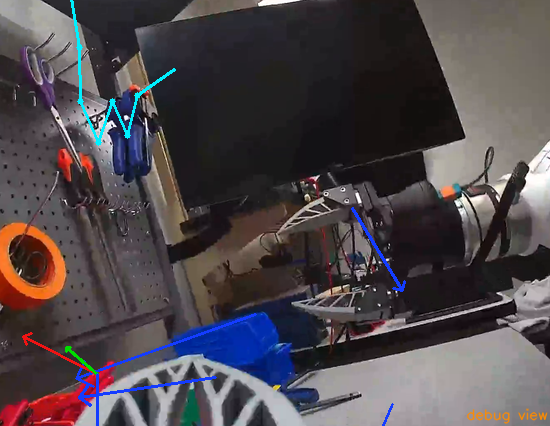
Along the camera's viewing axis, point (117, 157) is 747 millimetres out.
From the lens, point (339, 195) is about 443 millimetres away.
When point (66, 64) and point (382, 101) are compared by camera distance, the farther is point (66, 64).
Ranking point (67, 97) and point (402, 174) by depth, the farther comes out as point (402, 174).
